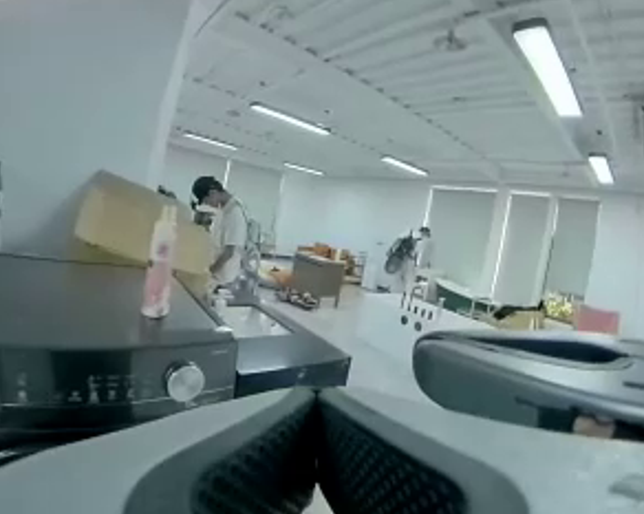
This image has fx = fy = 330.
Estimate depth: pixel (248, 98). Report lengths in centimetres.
402 cm
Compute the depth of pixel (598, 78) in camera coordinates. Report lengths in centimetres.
170 cm
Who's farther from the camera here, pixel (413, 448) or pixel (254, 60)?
pixel (254, 60)
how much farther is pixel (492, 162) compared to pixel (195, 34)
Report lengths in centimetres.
260 cm
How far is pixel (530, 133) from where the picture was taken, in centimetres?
337 cm
